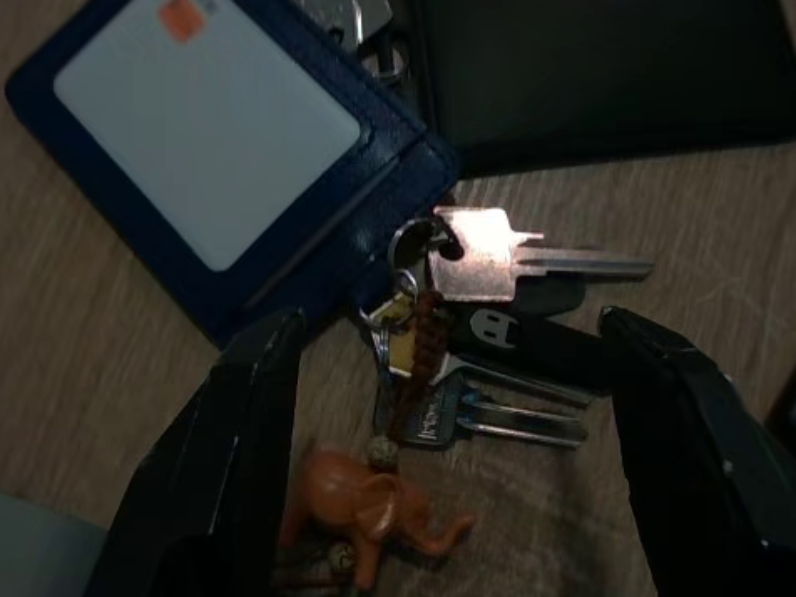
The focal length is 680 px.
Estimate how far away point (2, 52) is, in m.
0.186
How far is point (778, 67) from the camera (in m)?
0.175
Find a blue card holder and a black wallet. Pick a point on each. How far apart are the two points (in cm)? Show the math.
Blue card holder: pixel (91, 92), depth ≈ 17.3 cm
Black wallet: pixel (556, 51), depth ≈ 17.6 cm
Offset in the image plane ≈ 12.1 cm
Depth offset = 17.6 − 17.3 = 0.3 cm
Distance = √(offset in the image plane² + depth offset²) = √(12.1² + 0.3²) = 12.1 cm
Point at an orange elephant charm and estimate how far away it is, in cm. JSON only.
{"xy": [365, 505], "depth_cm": 14.1}
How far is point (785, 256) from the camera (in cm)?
16.7
